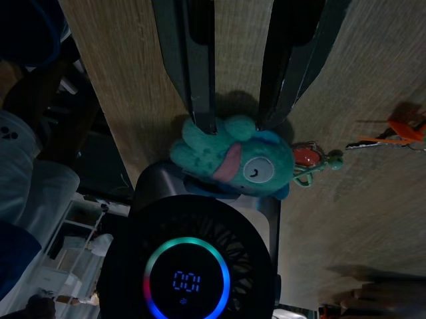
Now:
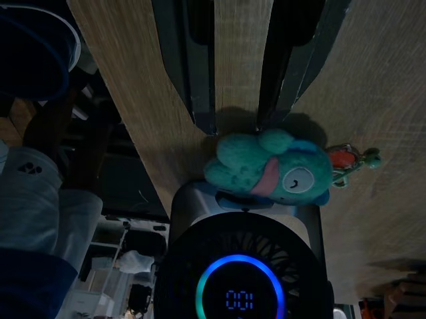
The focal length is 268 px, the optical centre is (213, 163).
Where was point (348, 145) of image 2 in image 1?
[314, 144]
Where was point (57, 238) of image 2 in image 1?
[24, 208]
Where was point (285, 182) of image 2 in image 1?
[246, 170]
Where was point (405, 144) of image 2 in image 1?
[367, 150]
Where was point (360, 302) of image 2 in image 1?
[320, 308]
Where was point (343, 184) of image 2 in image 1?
[307, 183]
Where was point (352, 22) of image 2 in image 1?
hidden
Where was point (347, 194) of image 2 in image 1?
[311, 195]
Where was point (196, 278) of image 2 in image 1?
[146, 254]
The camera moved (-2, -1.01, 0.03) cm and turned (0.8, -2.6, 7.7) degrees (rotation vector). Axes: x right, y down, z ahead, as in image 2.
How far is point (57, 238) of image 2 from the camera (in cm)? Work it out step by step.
Same point in image 1: (24, 208)
Lens distortion: small
Without the rotation = (24, 208) rotated by (-0.8, 2.6, -7.7) degrees = (49, 234)
Disparity in x = 49 - 57 = -8 px, too small to triangulate
Depth ≈ 79.4 cm
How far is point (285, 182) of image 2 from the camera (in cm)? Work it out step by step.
Same point in image 1: (246, 170)
Lens distortion: small
Without the rotation = (246, 170) rotated by (-0.8, 2.6, -7.7) degrees = (259, 168)
Disparity in x = 259 - 285 = -26 px
Pixels from centre = 259 - 213 = 46 px
Depth = (focal length · move right - pixels from centre · move ahead) / disparity = (268 · (-2) - 46 · 0.03) / (-26) = (-536 - 1.38) / (-26) = -537.38 / (-26) = 20.7 cm
